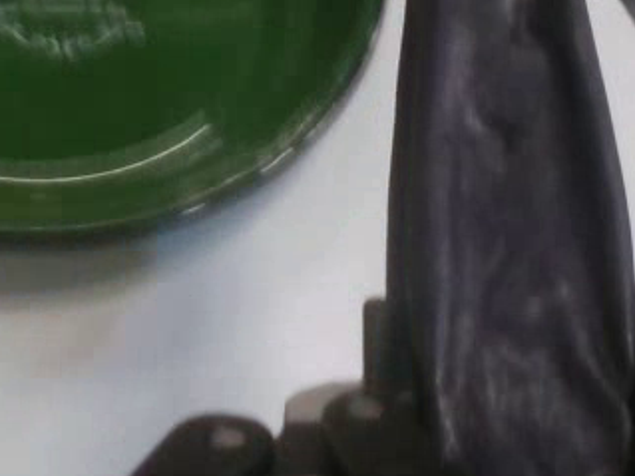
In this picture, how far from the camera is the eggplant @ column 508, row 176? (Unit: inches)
6.5 inches.
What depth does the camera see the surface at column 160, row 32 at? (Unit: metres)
0.399 metres.
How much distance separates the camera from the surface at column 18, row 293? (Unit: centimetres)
35.7 centimetres.
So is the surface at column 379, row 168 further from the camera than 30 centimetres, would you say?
Yes.
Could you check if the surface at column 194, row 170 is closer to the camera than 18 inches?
Yes.
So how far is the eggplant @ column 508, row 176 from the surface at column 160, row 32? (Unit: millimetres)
253 millimetres.
